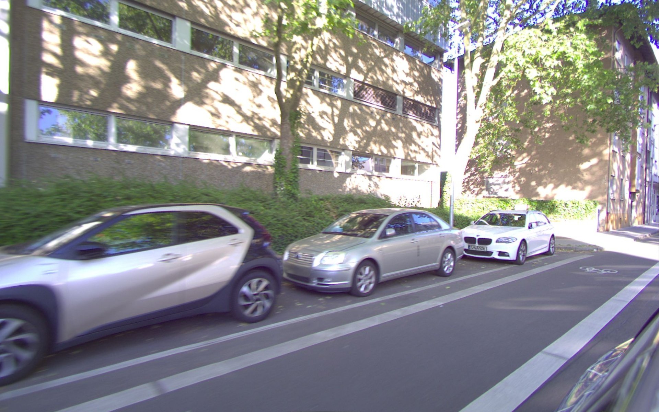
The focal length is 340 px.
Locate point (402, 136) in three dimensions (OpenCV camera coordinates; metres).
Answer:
(4.79, -3.90, 21.13)

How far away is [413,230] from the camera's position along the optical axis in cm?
680

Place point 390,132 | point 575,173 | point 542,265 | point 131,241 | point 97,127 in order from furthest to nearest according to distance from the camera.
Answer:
point 575,173
point 390,132
point 97,127
point 542,265
point 131,241

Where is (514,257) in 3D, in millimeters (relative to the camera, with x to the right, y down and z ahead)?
(4989, 1399, 8988)

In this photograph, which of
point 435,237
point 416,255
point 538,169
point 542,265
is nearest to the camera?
point 416,255

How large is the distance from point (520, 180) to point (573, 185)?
10.6 feet

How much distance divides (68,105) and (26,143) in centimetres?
158

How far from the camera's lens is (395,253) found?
6.27 m

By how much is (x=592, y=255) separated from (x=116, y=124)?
1678cm

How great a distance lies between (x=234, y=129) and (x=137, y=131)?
429cm

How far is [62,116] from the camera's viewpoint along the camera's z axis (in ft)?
39.2

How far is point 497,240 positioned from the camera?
30.1 feet

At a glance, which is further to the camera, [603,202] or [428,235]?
[603,202]

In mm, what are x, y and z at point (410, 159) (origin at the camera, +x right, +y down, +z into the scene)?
(5421, -2625, 21704)

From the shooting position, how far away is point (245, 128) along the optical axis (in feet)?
46.9

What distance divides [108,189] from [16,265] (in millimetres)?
4909

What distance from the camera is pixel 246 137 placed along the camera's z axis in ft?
48.4

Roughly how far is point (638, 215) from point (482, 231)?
27.1 m

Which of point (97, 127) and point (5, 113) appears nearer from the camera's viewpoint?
point (5, 113)

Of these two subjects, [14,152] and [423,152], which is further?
[423,152]

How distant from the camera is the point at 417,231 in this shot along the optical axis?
22.5 ft

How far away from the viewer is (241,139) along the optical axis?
15.4 meters

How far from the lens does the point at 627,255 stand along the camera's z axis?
11653mm
